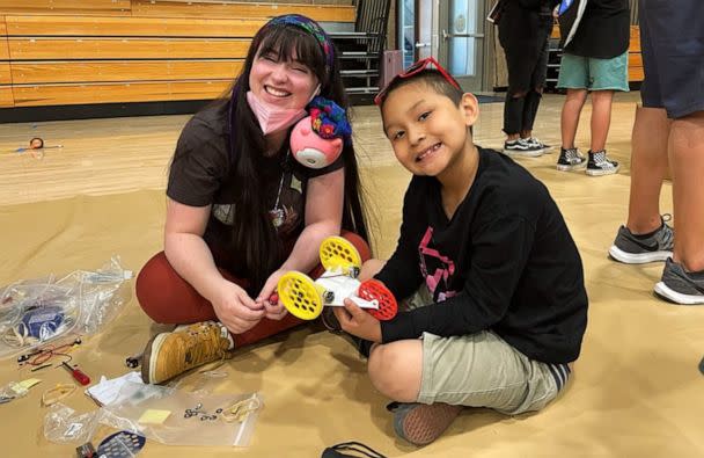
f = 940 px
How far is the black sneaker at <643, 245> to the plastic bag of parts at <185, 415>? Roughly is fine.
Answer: 4 ft
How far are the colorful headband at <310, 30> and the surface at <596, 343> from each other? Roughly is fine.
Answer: 3 ft
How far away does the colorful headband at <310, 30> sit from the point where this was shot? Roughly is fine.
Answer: 6 ft
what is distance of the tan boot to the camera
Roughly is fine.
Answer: 6 ft
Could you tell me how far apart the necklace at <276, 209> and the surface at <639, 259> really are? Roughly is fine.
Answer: 3 ft
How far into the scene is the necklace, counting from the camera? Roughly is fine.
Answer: 7 ft
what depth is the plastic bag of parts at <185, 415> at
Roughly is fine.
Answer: 6 ft
